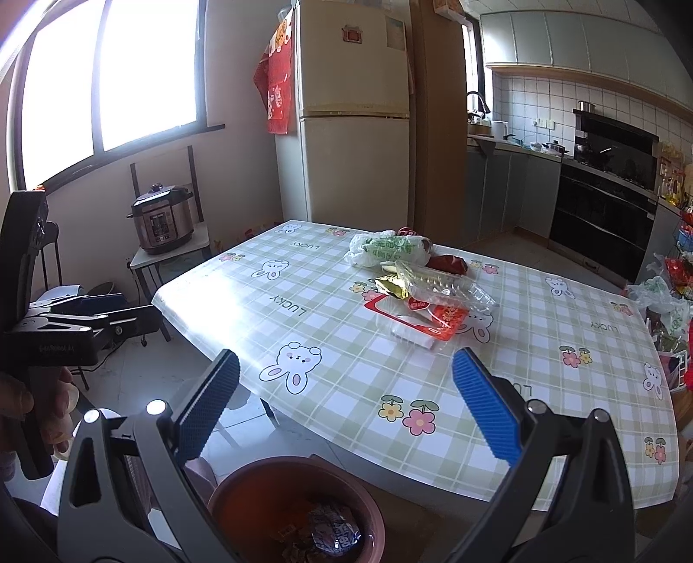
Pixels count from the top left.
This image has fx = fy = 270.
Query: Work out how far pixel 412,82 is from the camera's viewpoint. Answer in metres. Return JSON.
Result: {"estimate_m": 0.88}
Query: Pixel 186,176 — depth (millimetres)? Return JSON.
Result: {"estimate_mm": 1148}
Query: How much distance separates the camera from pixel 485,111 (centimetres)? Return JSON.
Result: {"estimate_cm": 158}
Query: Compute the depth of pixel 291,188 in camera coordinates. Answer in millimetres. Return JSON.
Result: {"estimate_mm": 1108}
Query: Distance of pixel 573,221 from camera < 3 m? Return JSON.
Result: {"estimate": true}
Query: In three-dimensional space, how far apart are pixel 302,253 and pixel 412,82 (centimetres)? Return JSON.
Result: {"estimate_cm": 87}
